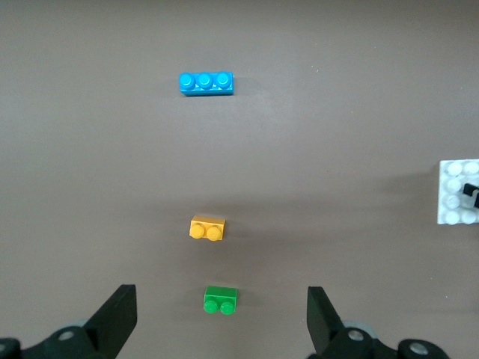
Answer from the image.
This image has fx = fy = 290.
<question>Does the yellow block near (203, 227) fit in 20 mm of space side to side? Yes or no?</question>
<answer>No.</answer>
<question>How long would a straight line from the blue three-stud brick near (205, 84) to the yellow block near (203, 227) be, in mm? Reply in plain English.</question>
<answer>The actual distance between the blue three-stud brick near (205, 84) and the yellow block near (203, 227) is close to 260 mm.</answer>
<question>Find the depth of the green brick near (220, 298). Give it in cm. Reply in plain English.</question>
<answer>The camera sees the green brick near (220, 298) at a depth of 56.6 cm.</answer>
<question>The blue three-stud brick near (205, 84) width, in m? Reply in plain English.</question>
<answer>The breadth of the blue three-stud brick near (205, 84) is about 0.041 m.</answer>
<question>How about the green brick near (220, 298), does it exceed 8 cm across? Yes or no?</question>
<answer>No.</answer>
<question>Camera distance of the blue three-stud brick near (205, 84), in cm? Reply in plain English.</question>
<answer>Measured from the camera, the blue three-stud brick near (205, 84) is 50.9 cm away.</answer>
